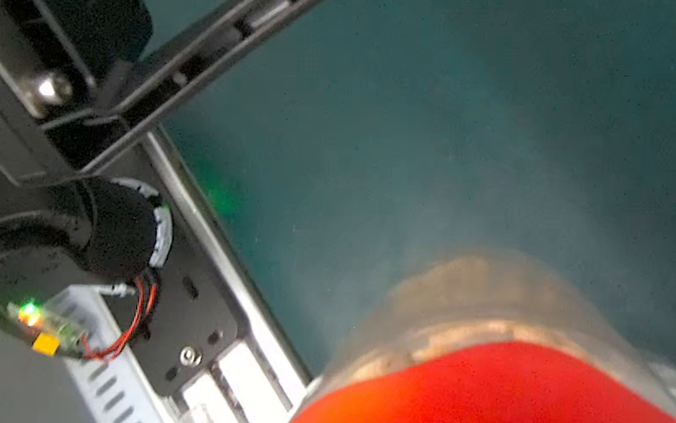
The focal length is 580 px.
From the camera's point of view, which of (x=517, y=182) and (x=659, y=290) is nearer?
(x=659, y=290)

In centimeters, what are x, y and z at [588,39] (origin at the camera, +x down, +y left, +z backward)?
(-10.2, -15.8, -34.3)

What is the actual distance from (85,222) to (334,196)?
141 millimetres

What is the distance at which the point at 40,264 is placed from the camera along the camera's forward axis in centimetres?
31.9

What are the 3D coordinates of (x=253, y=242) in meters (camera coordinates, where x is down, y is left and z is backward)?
(0.019, 0.051, -0.412)

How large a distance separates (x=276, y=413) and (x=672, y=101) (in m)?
0.30

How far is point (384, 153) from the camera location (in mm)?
385

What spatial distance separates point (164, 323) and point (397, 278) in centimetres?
15.5

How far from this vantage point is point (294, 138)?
1.349ft

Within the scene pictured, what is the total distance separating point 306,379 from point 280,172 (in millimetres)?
128

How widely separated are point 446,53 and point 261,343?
0.21m

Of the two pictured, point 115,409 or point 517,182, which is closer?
point 517,182

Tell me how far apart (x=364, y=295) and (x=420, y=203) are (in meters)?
0.07

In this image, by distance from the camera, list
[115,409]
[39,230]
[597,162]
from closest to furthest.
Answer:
[39,230]
[597,162]
[115,409]

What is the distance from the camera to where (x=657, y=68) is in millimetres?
323

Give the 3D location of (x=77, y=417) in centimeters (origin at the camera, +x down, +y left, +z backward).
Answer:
(12.7, 16.4, -43.5)

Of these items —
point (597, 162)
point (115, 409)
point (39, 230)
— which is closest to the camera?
point (39, 230)

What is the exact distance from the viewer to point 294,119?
413 mm

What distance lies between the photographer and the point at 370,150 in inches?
15.31

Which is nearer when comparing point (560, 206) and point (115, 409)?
point (560, 206)

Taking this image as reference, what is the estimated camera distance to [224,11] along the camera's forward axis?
0.449ft

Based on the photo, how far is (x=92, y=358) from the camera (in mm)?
432

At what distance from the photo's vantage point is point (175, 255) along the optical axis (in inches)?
16.36
